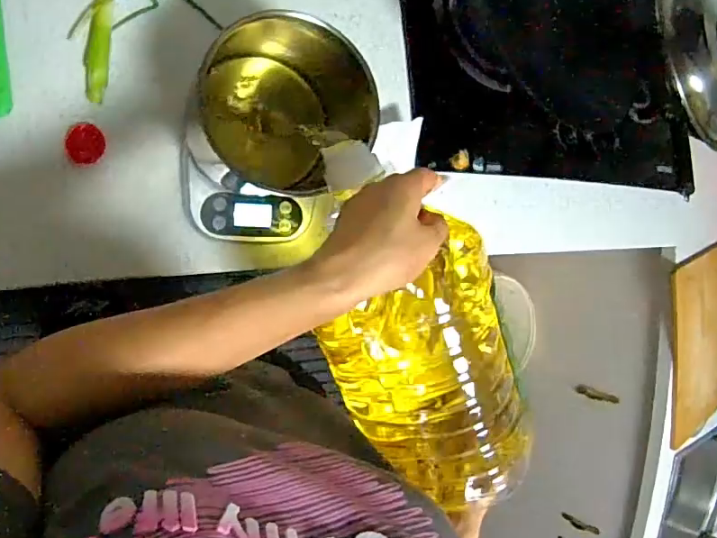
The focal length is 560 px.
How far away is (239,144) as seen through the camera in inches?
22.42

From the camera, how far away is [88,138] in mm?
495

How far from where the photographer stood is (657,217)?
98.9cm

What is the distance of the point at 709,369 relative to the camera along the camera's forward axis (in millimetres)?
1112

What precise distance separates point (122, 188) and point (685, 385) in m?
1.17

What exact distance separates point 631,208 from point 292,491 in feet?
2.97

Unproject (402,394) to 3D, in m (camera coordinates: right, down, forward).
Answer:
(0.038, 0.106, 0.465)

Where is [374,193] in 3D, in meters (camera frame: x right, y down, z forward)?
(0.010, -0.046, 0.339)

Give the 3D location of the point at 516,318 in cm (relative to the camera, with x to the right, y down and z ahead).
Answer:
(40.0, 11.9, 135.9)

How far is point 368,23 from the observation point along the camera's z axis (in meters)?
0.68

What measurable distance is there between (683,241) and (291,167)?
92.3cm

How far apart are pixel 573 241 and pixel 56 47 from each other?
2.646 ft

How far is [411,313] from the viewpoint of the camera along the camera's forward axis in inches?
18.25

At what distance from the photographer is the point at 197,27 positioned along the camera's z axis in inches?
22.06

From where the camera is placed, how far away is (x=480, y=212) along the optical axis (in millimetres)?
772

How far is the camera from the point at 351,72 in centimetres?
52.0
